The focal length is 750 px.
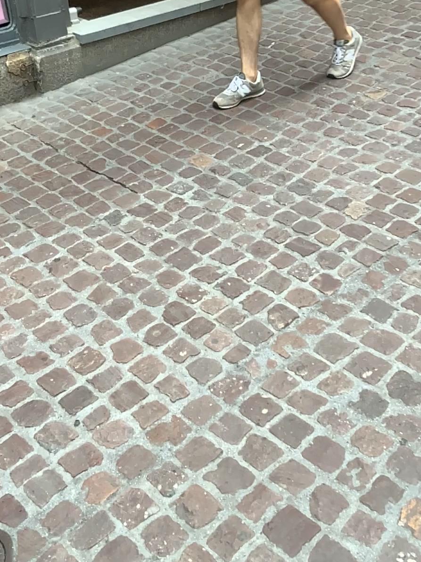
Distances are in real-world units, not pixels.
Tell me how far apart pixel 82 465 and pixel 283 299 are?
2.76ft

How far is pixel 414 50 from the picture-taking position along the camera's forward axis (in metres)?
4.00

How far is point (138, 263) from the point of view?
2.67 meters

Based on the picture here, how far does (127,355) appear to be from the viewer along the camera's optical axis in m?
2.31

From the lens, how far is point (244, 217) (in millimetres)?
2843

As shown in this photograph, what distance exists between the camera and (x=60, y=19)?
392 centimetres

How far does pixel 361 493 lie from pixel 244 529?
11.4 inches

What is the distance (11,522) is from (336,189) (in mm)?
1735

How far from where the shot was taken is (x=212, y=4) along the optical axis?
462 centimetres

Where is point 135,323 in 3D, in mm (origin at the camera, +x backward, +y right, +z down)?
(-2419, -240, 135)

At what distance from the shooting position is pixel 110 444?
2.03 meters

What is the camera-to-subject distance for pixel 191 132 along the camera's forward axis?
345 cm

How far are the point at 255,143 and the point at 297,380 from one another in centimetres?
147

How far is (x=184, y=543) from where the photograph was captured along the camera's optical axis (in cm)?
177

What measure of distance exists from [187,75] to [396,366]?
2.35 meters

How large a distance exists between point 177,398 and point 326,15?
2.33m

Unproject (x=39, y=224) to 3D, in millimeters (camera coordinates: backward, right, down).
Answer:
(-2917, -660, -219)

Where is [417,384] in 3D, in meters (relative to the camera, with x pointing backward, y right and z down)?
(-2.09, 0.57, 0.28)
